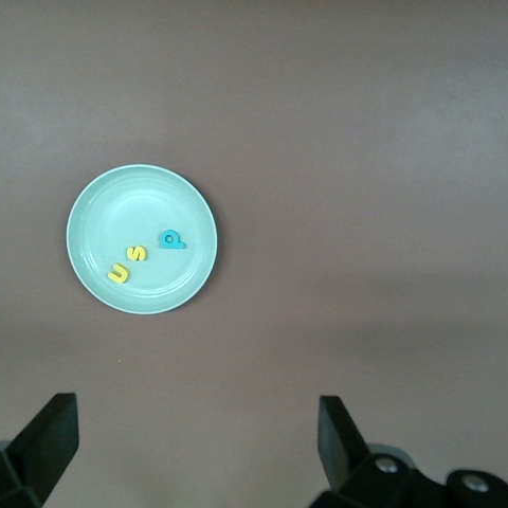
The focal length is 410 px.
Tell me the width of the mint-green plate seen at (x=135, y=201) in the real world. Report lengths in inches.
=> 7.8 in
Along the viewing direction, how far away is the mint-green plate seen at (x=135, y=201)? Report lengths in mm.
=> 550 mm
